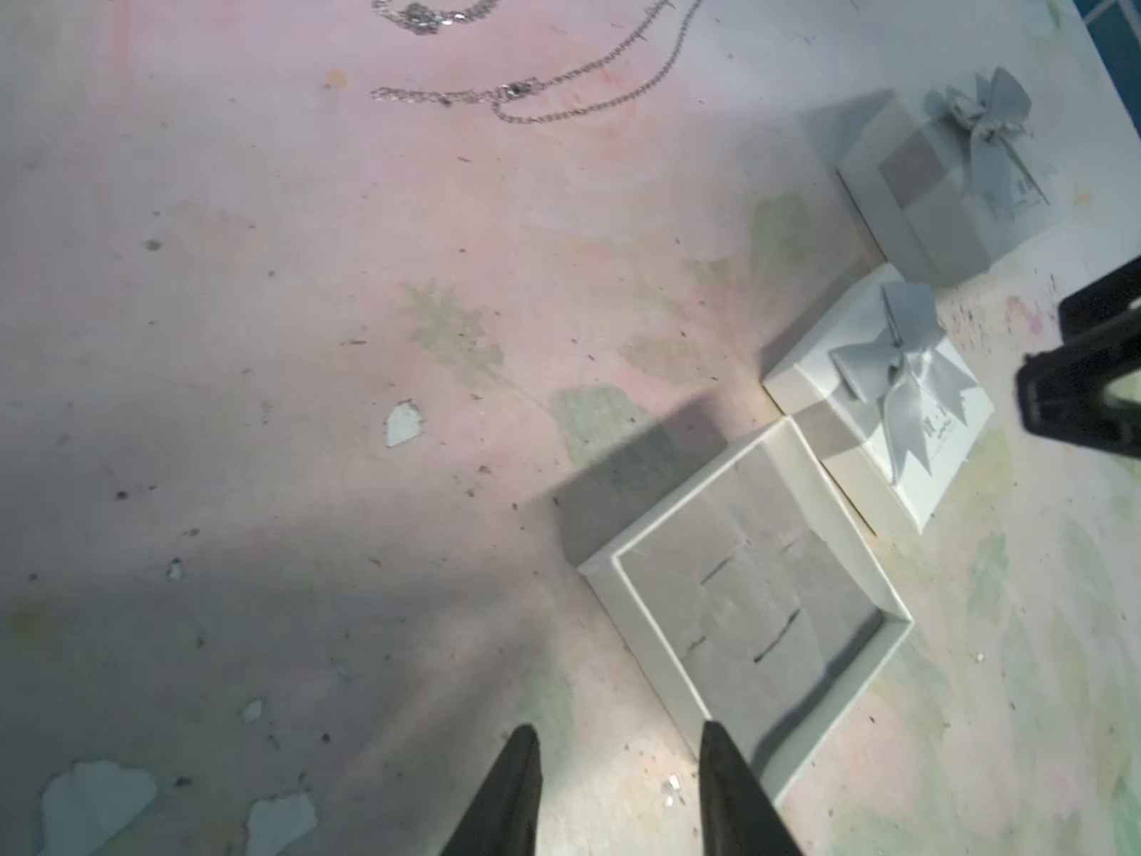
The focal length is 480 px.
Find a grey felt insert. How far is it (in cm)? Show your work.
Position in the image: (764, 613)
Endpoints: (684, 505), (818, 695)
Apparent span = √((818 - 684)² + (695 - 505)²) = 232 px
Actual span ≈ 7.1 cm
Distance from the camera = focal length · actual span / apparent span = 480 · 7.1 / 232 = 14.7 cm
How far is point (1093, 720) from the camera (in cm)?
20.9
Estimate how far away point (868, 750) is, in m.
0.166
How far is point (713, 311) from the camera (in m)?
0.179
